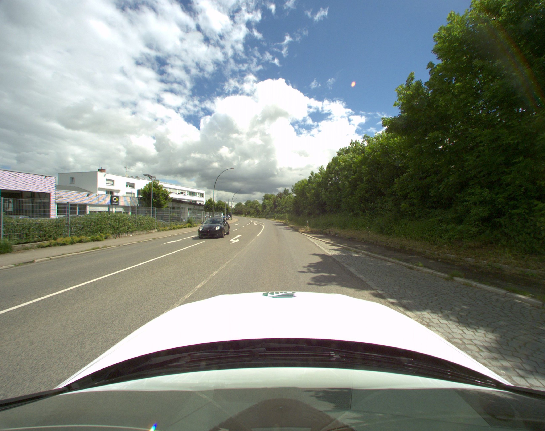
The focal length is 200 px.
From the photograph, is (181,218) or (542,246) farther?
(181,218)

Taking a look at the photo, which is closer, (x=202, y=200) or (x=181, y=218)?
(x=181, y=218)

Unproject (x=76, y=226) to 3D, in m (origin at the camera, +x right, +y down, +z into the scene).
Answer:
(-10.86, 0.65, 11.06)

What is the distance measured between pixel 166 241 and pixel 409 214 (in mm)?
14321

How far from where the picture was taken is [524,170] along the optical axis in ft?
18.4

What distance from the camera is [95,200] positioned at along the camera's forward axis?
3247cm

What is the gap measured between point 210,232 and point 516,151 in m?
14.0

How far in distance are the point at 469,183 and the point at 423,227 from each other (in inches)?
94.7

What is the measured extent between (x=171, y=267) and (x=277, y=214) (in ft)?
208

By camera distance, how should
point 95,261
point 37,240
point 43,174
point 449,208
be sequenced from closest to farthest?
point 95,261
point 449,208
point 37,240
point 43,174

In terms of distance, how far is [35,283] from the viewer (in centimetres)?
479

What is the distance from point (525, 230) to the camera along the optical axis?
18.6 feet

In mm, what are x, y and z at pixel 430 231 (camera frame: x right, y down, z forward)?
(6705, 734, 8864)

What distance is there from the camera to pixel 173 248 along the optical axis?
10.0 m

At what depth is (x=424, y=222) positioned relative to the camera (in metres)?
9.33

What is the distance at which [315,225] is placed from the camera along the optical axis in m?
21.1

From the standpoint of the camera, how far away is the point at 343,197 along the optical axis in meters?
18.6

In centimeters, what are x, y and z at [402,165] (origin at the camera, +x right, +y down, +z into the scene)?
(686, -262, 1108)

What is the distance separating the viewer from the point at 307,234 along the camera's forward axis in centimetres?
1585

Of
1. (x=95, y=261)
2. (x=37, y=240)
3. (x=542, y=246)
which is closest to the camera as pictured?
(x=542, y=246)

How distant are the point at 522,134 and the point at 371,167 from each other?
941 cm

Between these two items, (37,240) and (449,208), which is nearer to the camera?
(449,208)

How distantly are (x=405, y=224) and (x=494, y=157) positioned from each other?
531cm
